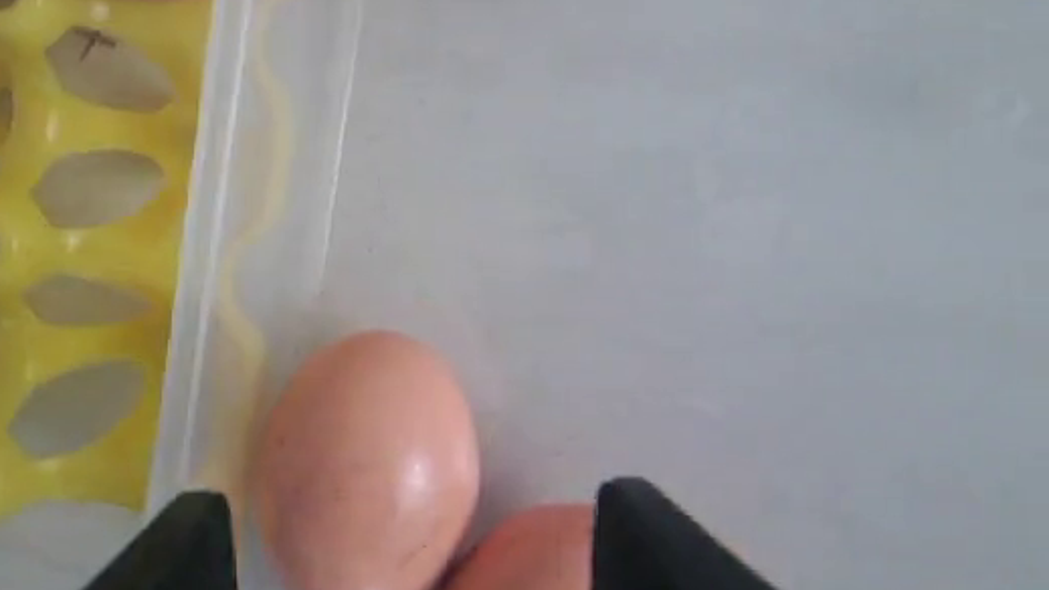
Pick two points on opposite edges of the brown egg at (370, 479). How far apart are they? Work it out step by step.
True size ≈ 4.4 cm
Endpoints: (263, 533), (473, 428)
Size in the image = √((473 − 263)² + (533 − 428)²) = 235 px
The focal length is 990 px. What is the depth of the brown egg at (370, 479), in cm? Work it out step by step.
Distance from the camera = focal length × true size / size in the image = 990 × 4.4 / 235 = 18.5 cm
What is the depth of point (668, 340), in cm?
20.7
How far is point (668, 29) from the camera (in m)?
0.21
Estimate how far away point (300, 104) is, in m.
0.21
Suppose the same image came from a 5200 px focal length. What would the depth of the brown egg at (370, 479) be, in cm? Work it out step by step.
Distance from the camera = focal length × true size / size in the image = 5200 × 4.4 / 235 = 97.4 cm
